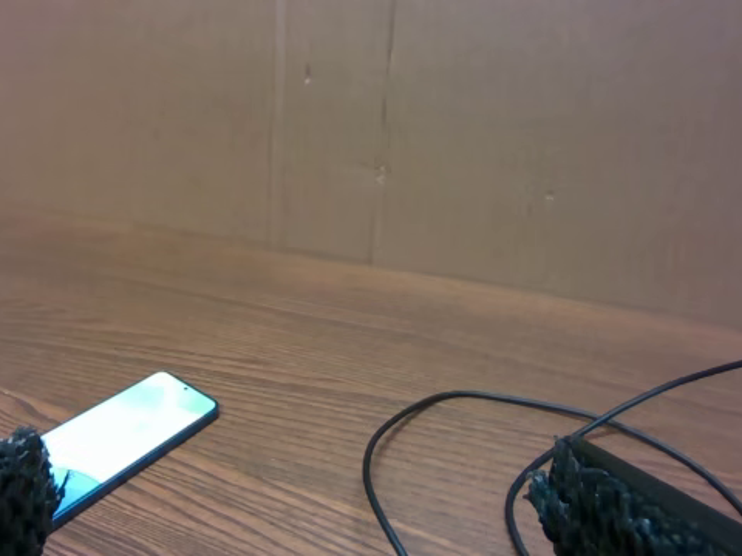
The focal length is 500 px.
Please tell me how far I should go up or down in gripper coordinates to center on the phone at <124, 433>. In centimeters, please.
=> 17.8 cm down
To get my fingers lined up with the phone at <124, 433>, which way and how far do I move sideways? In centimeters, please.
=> 13.1 cm to the left
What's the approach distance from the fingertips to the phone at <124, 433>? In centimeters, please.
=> 20.3 cm
